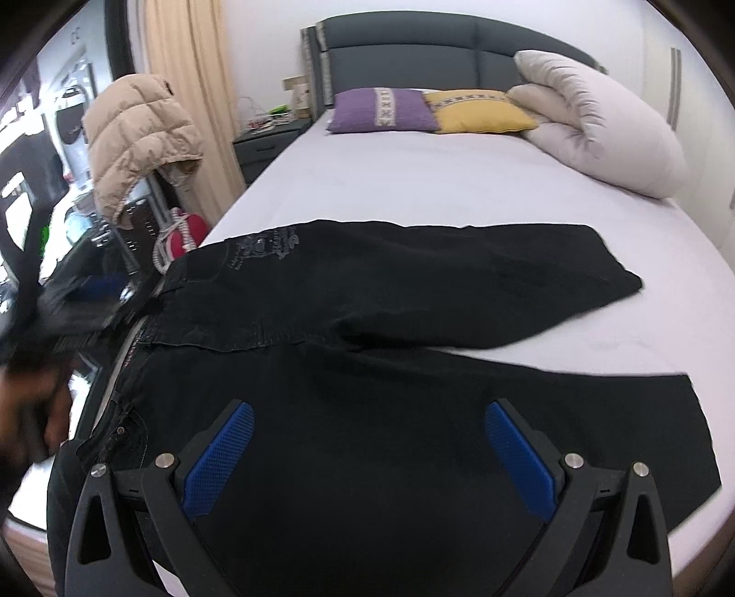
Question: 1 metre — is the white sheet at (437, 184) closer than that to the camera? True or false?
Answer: true

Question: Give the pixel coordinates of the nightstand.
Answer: (262, 147)

